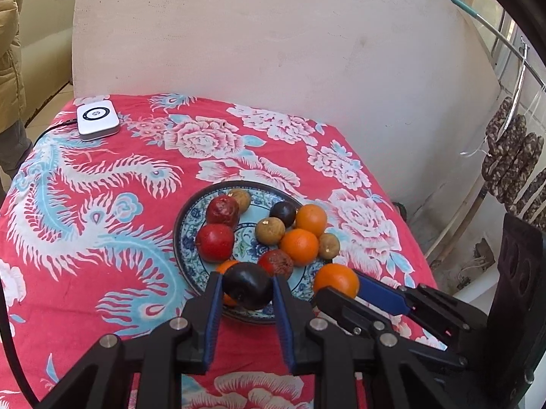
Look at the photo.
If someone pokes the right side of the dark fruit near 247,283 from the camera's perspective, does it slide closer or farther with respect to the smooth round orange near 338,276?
farther

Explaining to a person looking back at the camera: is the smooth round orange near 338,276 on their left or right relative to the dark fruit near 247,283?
left

